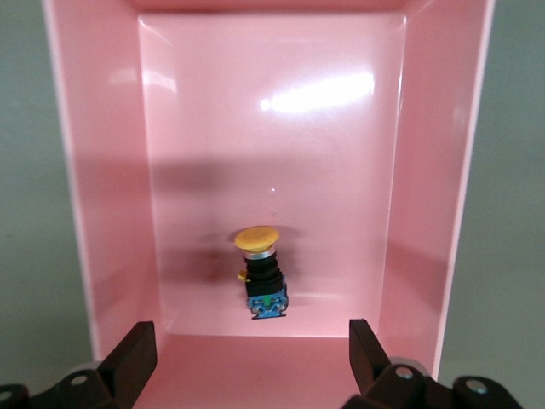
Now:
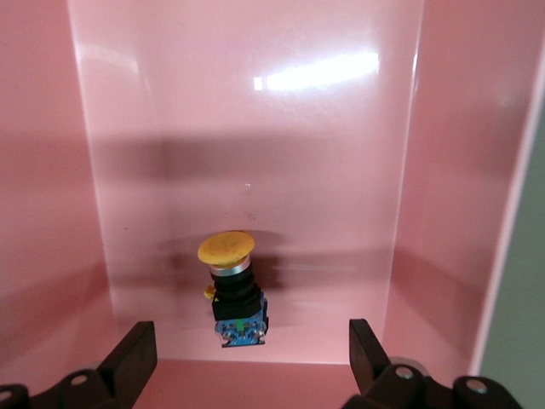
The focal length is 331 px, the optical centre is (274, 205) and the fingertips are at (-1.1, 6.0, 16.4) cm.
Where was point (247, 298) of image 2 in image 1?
[272, 278]
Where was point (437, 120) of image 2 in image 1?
[415, 138]
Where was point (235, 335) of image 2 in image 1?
[262, 309]
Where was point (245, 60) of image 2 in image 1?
[272, 95]
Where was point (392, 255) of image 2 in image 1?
[385, 245]
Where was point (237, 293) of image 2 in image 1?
[265, 273]
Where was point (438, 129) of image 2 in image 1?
[416, 145]
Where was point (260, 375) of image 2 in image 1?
[281, 344]
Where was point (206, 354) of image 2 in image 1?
[238, 327]
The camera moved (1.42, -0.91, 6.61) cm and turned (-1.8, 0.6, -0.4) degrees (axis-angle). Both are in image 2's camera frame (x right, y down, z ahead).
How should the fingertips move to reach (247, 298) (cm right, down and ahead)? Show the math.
Match in image 1: (272, 278)
Lens distortion: small
Without the rotation = (272, 278) rotated by (1.8, -0.6, 0.4) degrees = (268, 267)
Shift in y = 267 - 298 = -31 px
Pixels from centre = 267 - 205 = 62 px
Depth = (focal length * move down - pixels from centre * move ahead) / shift = (331 * (-0.91) - 62 * 6.61) / (-31) = (-301.21 - 409.82) / (-31) = -711.03 / (-31) = 22.9 cm
Right of the camera = (x - centre x) * depth / focal length = (247 - 274) * 22.9 / 331 = -1.9 cm
Down from the camera = (y - centre y) * depth / focal length = (298 - 205) * 22.9 / 331 = 6.4 cm
From the fingertips = (right, down, depth) - fingertips = (-1.9, 6.4, 22.9) - (-1.1, 6.0, 16.4) = (-0.8, 0.4, 6.5) cm
Between the fingers? no
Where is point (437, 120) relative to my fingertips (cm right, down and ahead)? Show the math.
Match in image 1: (415, 138)
Lens distortion: small
Without the rotation = (415, 138) rotated by (1.8, -0.6, 0.4) degrees = (412, 128)
Shift in x = 412 - 437 = -25 px
Pixels from centre = 412 - 274 = 138 px
Depth = (focal length * move right - pixels from centre * move ahead) / shift = (331 * 1.42 - 138 * 6.61) / (-25) = (470.02 - 912.18) / (-25) = -442.16 / (-25) = 17.7 cm
Right of the camera = (x - centre x) * depth / focal length = (437 - 274) * 17.7 / 331 = 8.7 cm
Down from the camera = (y - centre y) * depth / focal length = (120 - 205) * 17.7 / 331 = -4.5 cm
From the fingertips = (right, down, depth) - fingertips = (8.7, -4.5, 17.7) - (-1.1, 6.0, 16.4) = (9.8, -10.5, 1.3) cm
Between the fingers? no
